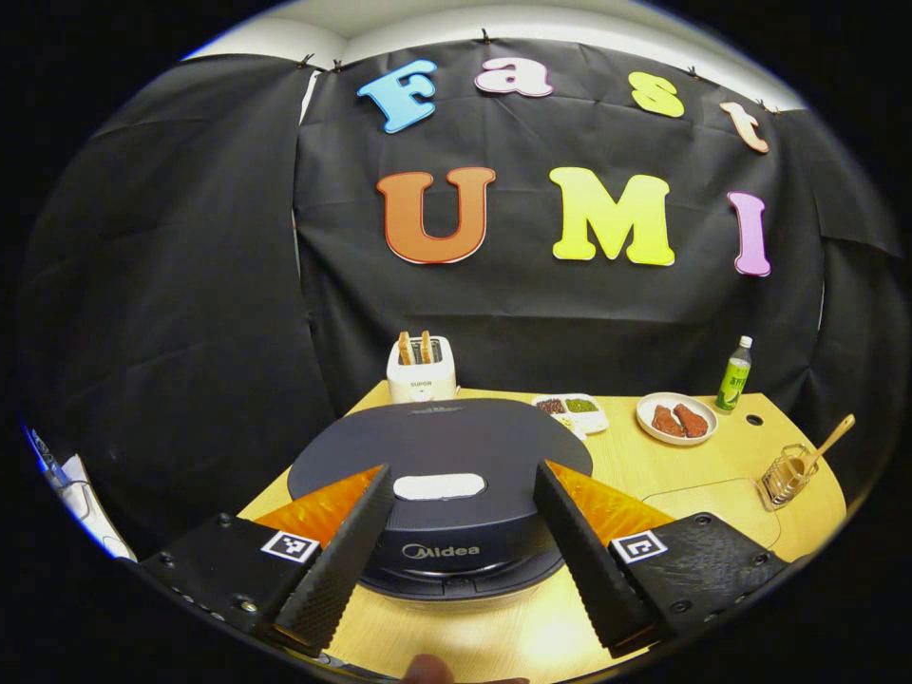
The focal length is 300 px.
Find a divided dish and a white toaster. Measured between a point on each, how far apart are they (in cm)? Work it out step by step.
Divided dish: at (573, 408), depth ≈ 60.3 cm
White toaster: at (422, 373), depth ≈ 48.9 cm
Offset across the image ≈ 31.0 cm
Depth offset = 60.3 - 48.9 = 11.4 cm
Straight-line distance = sqrt(offset across the image^2 + depth offset^2) = sqrt(31.0^2 + 11.4^2) = 33.0 cm
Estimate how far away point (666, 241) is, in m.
0.618
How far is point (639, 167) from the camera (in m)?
0.559
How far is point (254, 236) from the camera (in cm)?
58.4
